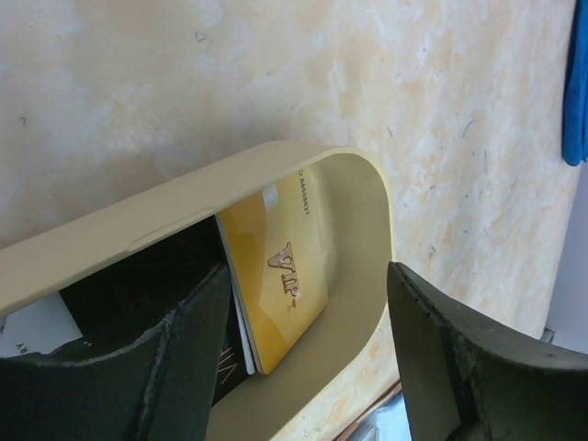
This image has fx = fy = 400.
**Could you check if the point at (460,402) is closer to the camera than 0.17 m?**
yes

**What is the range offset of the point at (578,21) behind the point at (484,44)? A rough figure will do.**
That's about 0.13 m.

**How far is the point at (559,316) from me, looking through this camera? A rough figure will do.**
Estimated at 0.71 m.

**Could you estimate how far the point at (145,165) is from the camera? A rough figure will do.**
It's about 0.14 m away.

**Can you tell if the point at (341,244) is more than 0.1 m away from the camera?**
yes

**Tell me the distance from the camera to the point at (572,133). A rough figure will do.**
Maybe 0.48 m.

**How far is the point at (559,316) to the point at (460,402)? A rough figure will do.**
They're about 0.80 m apart.

